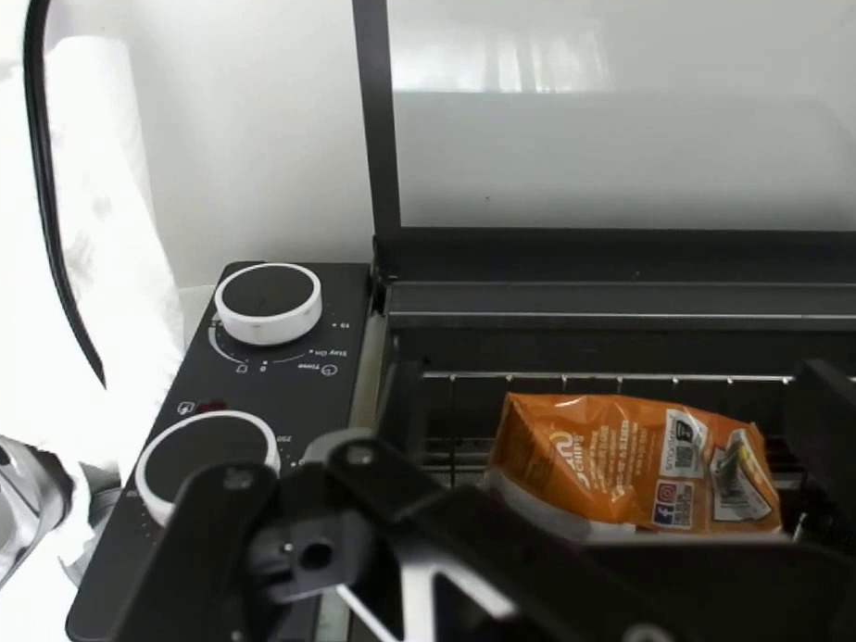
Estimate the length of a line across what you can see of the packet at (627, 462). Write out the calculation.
Real size ≈ 11.7 cm
Endpoints: (494, 443), (773, 483)
Size in the image = √((773 − 494)² + (483 − 443)²) = 282 px
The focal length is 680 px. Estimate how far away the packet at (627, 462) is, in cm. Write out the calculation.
Distance = focal length × real size ÷ size in the image = 680 × 11.7 ÷ 282 = 28.2 cm
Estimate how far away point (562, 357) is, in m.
0.334
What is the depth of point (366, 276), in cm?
32.7
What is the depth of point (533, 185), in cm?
34.3
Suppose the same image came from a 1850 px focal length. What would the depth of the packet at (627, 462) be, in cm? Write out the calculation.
Distance = focal length × real size ÷ size in the image = 1850 × 11.7 ÷ 282 = 76.8 cm
